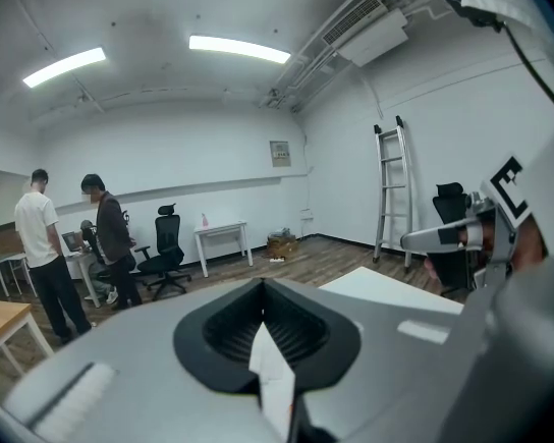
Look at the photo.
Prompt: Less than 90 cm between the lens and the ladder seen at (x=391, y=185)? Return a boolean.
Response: false

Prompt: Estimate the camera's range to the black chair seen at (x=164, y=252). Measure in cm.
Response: 142 cm

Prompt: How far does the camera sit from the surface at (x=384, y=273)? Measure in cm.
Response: 154 cm

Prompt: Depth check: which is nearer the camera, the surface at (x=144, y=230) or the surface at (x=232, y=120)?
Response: the surface at (x=144, y=230)

